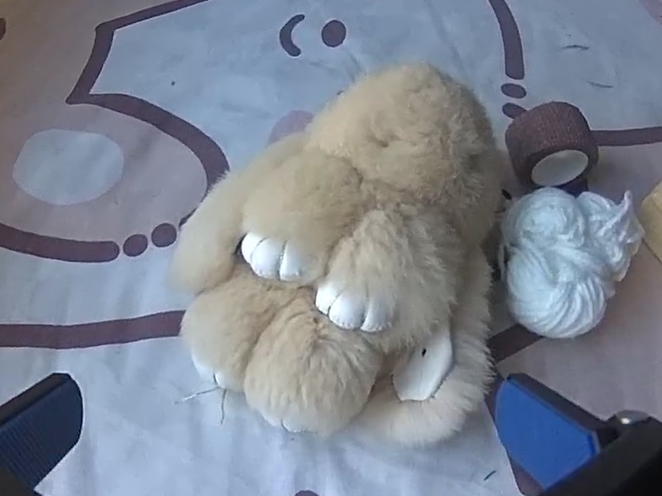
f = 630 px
Could you figure out which of the brown tape roll and the tan plush rabbit is farther away? the brown tape roll
What would you say the width of the tan plush rabbit is? ~12.0cm
How far is the white yarn ball near x=568, y=251 located from the brown tape roll near x=549, y=141? ~5.8cm
